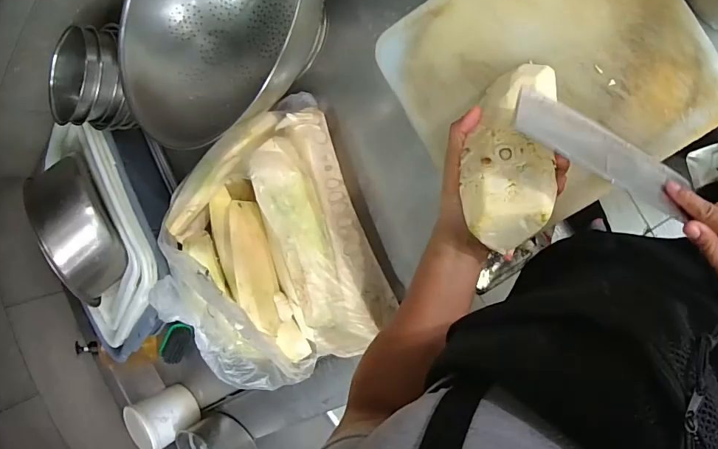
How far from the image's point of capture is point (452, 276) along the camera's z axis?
0.441 m

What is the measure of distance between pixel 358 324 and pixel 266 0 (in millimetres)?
516

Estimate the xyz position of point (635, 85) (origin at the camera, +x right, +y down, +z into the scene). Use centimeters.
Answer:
(32.6, -16.8, 45.5)

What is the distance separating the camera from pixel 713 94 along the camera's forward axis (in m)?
0.408

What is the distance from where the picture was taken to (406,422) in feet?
0.856

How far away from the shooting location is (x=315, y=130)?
0.628 metres

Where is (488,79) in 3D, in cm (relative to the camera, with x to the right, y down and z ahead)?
(16.1, -18.6, 54.4)

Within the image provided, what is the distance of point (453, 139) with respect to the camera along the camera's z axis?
44.2 cm

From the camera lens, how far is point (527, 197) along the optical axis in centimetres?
38.4

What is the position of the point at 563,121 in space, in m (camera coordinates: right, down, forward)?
(0.175, -0.090, 0.358)

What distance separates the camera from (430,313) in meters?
0.437

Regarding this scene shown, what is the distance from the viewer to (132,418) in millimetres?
805

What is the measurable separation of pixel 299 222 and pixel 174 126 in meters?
0.260

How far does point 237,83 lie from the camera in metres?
0.706
